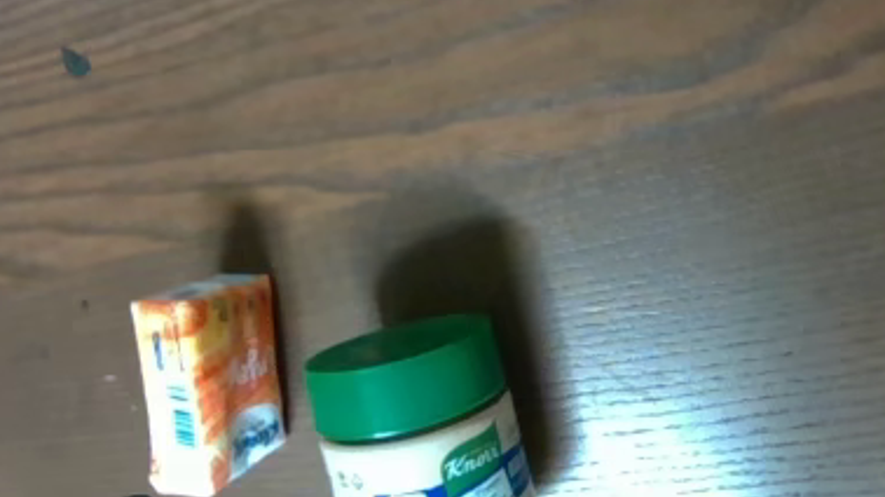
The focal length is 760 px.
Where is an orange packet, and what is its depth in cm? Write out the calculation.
Pixel: (204, 327)
Opposite edges: (146, 394), (276, 379)
Size in pixels = √((276 - 146)² + (394 - 379)²) = 131 px
Actual size ≈ 4.8 cm
Distance = focal length × actual size / size in pixels = 760 × 4.8 / 131 = 27.8 cm
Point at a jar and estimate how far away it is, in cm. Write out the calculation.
Pixel: (408, 390)
Opposite edges: (333, 488), (519, 441)
Size in pixels = √((519 - 333)² + (488 - 441)²) = 192 px
Actual size ≈ 6.1 cm
Distance = focal length × actual size / size in pixels = 760 × 6.1 / 192 = 24.1 cm
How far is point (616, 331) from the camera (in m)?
0.272
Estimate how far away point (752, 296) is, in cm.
25.6
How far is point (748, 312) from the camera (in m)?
0.258
